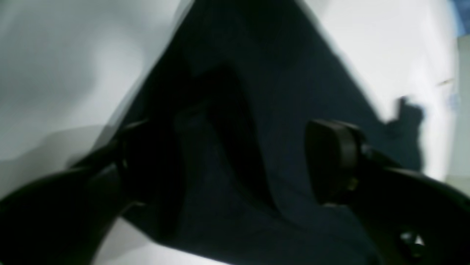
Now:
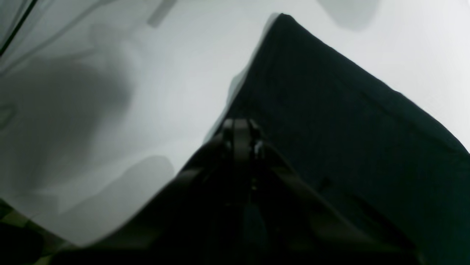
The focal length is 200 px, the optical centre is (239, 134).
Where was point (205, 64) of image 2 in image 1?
[25, 126]
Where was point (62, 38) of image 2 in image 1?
out of view
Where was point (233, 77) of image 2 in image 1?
[85, 149]
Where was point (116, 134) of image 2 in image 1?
out of view
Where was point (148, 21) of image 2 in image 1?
out of view
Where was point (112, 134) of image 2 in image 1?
out of view
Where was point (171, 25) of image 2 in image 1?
out of view
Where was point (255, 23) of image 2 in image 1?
[140, 54]
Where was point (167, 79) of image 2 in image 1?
out of view
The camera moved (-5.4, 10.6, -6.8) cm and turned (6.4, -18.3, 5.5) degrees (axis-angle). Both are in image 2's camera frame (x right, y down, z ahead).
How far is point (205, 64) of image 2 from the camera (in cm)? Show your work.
Match in image 1: (25, 126)
Lens distortion: small
With the camera's turn undone = (25, 126) rotated by (-6.4, 18.3, -5.5) degrees = (130, 161)
Disparity in y = 161 − 64 = 97 px
Pixels from centre = 161 − 134 = 27 px
Depth = (focal length × move down − pixels from centre × move ahead) / disparity = (200 × 10.6 − 27 × (-6.8)) / 97 = (2120 − (-183.6)) / 97 = 2303.6 / 97 = 23.7 cm
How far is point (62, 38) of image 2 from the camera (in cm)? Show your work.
Match in image 1: out of view, so can't triangulate
Depth by eye ≈ 21.1 cm
